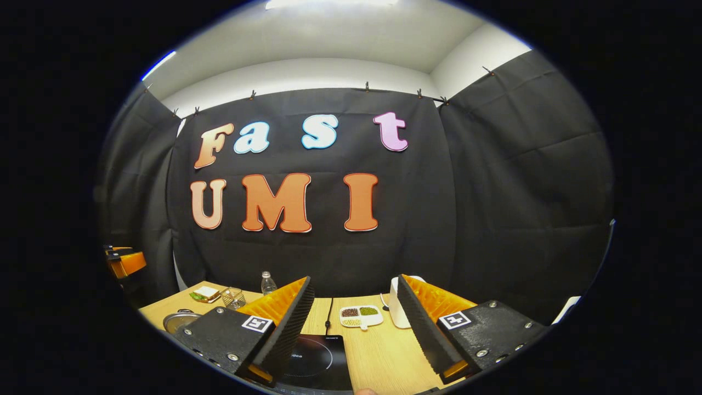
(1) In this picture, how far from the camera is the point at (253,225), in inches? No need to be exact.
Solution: 29 in.
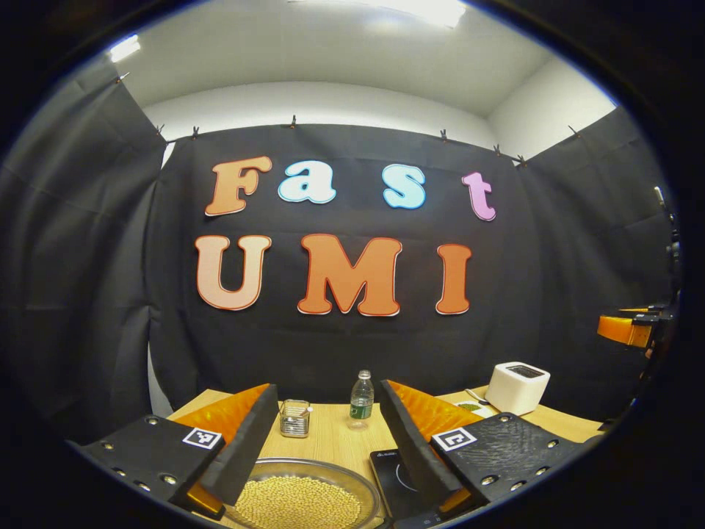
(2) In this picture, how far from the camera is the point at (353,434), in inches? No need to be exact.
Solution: 19 in.
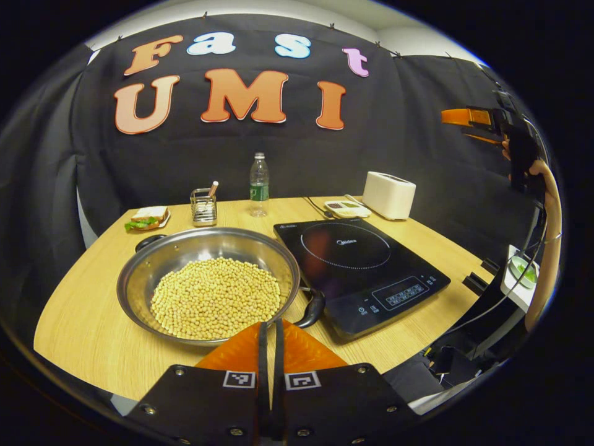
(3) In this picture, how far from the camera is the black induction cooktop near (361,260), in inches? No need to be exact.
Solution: 14 in.
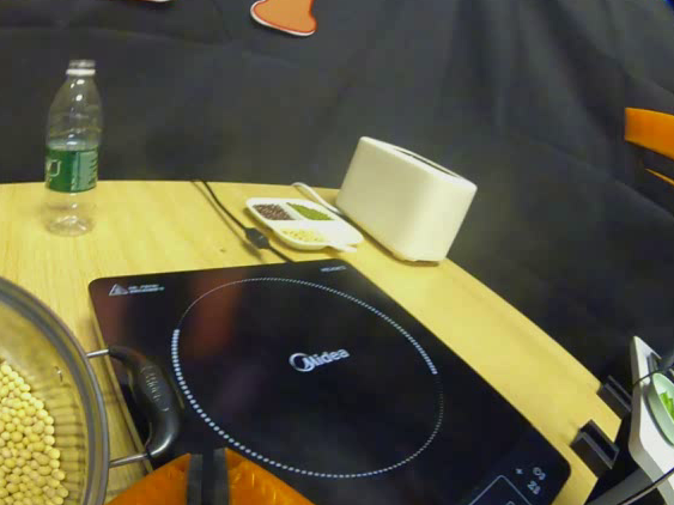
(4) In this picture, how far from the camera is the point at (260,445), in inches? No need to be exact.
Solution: 7 in.
